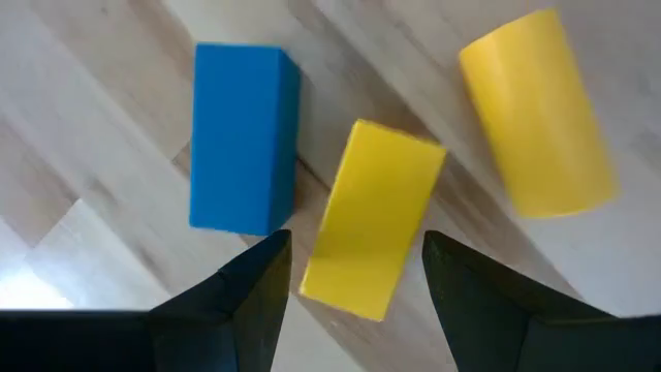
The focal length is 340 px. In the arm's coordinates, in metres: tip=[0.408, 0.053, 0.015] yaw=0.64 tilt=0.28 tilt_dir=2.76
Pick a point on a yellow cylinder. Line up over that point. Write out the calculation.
Yellow cylinder: at (537, 112)
Going straight down, the gripper lands at: (363, 247)
Offset right in the picture ≈ 0.050 m
Offset up in the picture ≈ 0.042 m
Picture right, in the arm's axes = (cos(yaw), sin(yaw)) = (cos(0.64), sin(0.64)) = (0.802, 0.597)
Picture up, in the arm's axes = (-sin(yaw), cos(yaw)) = (-0.597, 0.802)
Move = offset right × picture right + offset up × picture up = 0.050 × (0.802, 0.597) + 0.042 × (-0.597, 0.802) = (0.015, 0.064) m
New position = tip + move = (0.408, 0.053) + (0.015, 0.064) = (0.423, 0.117) m
Length of the move = √(0.015² + 0.064²) = 0.066 m
Lined up to begin with (within 0.02 m)? 0.066 ≥ 0.02, so no
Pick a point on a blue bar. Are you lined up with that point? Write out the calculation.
Blue bar: at (242, 152)
Going straight down, the gripper lands at: (363, 247)
Offset right in the picture ≈ -0.039 m
Offset up in the picture ≈ 0.031 m
Picture right, in the arm's axes = (cos(yaw), sin(yaw)) = (cos(0.64), sin(0.64)) = (0.802, 0.597)
Picture up, in the arm's axes = (-sin(yaw), cos(yaw)) = (-0.597, 0.802)
Move = offset right × picture right + offset up × picture up = -0.039 × (0.802, 0.597) + 0.031 × (-0.597, 0.802) = (-0.050, 0.002) m
New position = tip + move = (0.408, 0.053) + (-0.050, 0.002) = (0.358, 0.055) m
Length of the move = √((-0.050)² + 0.002²) = 0.050 m
Lined up (within 0.02 m)? 0.050 ≥ 0.02, so no
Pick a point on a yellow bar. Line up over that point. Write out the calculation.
Yellow bar: at (370, 216)
Going straight down, the gripper lands at: (363, 247)
Offset right in the picture ≈ 0.002 m
Offset up in the picture ≈ 0.011 m
Picture right, in the arm's axes = (cos(yaw), sin(yaw)) = (cos(0.64), sin(0.64)) = (0.802, 0.597)
Picture up, in the arm's axes = (-sin(yaw), cos(yaw)) = (-0.597, 0.802)
Move = offset right × picture right + offset up × picture up = 0.002 × (0.802, 0.597) + 0.011 × (-0.597, 0.802) = (-0.005, 0.010) m
New position = tip + move = (0.408, 0.053) + (-0.005, 0.010) = (0.403, 0.063) m
Length of the move = √((-0.005)² + 0.010²) = 0.011 m
Lined up to begin with (within 0.02 m)? 0.011 < 0.02, so yes
